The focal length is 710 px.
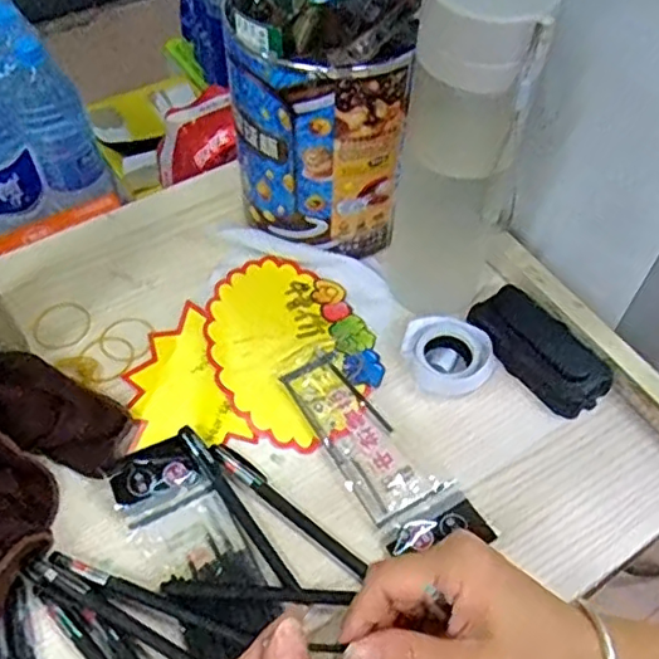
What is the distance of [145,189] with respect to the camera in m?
0.992

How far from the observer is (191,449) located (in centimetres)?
46.5

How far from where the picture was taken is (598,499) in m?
0.465

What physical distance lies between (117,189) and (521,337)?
27.51 inches

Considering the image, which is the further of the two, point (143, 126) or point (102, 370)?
point (143, 126)

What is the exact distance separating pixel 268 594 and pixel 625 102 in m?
0.410

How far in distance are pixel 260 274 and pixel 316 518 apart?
0.653 ft

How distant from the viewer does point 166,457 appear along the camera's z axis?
0.462 meters

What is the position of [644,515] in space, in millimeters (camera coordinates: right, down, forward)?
(205, 121, 459)

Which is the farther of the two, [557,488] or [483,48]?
[557,488]

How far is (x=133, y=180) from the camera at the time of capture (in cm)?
99.0

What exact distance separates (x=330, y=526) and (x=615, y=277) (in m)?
0.337

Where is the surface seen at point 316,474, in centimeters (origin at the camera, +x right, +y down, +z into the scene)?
(-0.9, 9.6, 46.9)

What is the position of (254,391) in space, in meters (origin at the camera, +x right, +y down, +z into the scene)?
(-0.053, 0.044, 0.501)

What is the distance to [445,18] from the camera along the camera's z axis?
355 mm

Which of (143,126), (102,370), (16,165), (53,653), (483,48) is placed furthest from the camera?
(143,126)

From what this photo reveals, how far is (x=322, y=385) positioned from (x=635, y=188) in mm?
294

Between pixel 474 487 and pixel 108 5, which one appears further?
pixel 108 5

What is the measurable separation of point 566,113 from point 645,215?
0.111m

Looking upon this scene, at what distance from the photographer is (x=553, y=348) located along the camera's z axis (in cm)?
50.6

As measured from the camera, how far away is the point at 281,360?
513 millimetres

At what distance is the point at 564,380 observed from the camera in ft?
1.617

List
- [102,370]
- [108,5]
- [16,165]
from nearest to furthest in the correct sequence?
[102,370], [16,165], [108,5]
